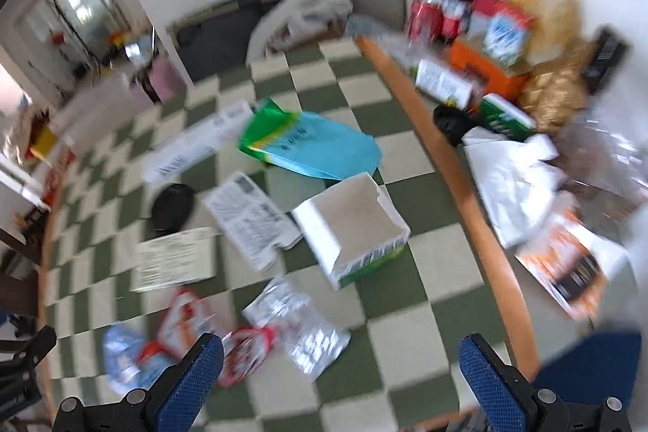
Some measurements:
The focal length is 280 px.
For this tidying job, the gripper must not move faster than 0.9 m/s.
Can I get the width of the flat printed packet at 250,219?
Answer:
around 2.9 in
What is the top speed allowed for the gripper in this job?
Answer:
The gripper may move at up to 0.9 m/s.
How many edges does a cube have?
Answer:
Twelve edges
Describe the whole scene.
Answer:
A green and cream checkered surface with an orange-brown edge is scattered with packets, papers, clear plastic and a small box. More packages and wrappers are piled beyond the edge on the right. Two gripper fingers with blue textured pads reach in from the bottom, and parts of the view are blurred.
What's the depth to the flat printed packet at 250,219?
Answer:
around 13.5 in
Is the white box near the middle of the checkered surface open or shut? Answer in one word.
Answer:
Open
